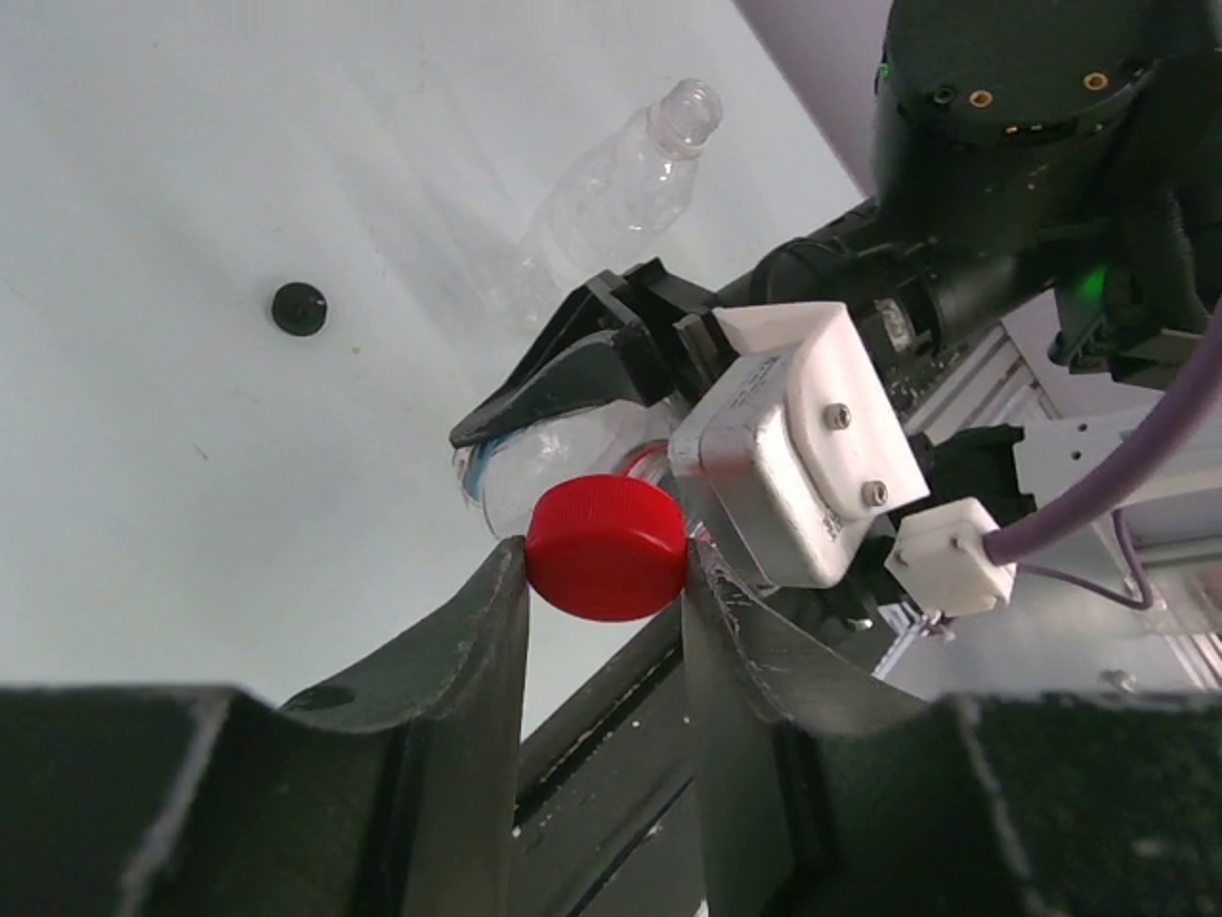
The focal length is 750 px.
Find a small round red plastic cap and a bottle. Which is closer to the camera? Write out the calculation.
Small round red plastic cap: pixel (608, 533), depth: about 13.6 cm
Bottle: pixel (625, 191), depth: about 38.1 cm
Comparison: 13.6 < 38.1
Closer: small round red plastic cap
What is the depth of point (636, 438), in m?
0.242
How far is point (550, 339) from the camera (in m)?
0.291
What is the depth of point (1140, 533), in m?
0.758
